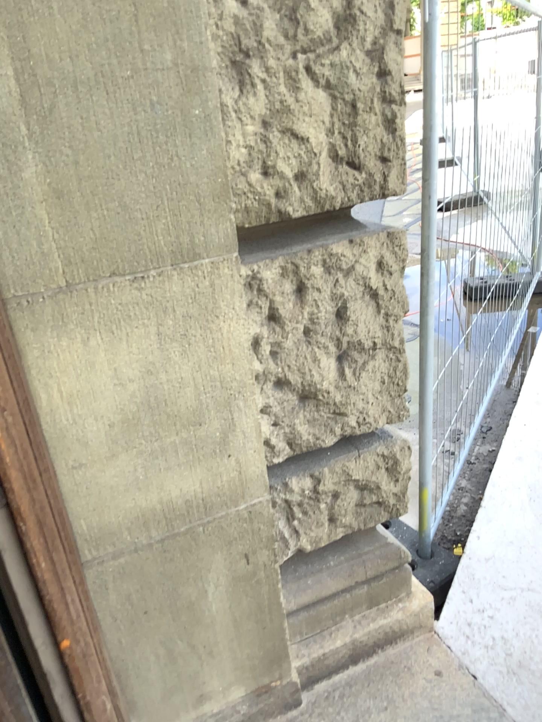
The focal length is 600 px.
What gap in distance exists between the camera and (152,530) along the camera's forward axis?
113cm

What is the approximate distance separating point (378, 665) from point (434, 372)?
0.88 metres

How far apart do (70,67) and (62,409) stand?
513 millimetres

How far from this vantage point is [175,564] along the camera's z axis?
118cm

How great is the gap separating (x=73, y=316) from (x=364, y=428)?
706mm

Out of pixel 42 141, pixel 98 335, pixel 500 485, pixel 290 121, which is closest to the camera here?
pixel 42 141

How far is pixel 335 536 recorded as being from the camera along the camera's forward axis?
1.44 metres

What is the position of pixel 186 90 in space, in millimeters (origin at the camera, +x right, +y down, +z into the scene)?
(-128, -401, 891)

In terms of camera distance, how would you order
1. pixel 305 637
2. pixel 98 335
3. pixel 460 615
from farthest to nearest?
pixel 460 615 > pixel 305 637 > pixel 98 335

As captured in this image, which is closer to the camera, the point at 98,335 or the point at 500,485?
the point at 98,335

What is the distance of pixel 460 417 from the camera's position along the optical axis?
10.5ft

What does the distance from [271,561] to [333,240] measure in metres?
0.69

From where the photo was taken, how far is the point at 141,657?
1.22 meters

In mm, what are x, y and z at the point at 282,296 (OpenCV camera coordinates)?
(20, -122, 1157)

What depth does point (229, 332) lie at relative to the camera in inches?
41.7

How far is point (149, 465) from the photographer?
3.54 ft

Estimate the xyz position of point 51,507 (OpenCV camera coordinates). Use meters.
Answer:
(-0.32, 0.22, 0.87)

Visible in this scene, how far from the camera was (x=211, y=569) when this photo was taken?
4.01 feet

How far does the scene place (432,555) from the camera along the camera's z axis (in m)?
2.13

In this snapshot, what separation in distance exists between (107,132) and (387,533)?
1.23 m

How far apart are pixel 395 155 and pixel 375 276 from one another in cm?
24

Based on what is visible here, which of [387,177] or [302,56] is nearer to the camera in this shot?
[302,56]

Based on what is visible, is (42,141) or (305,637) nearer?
(42,141)
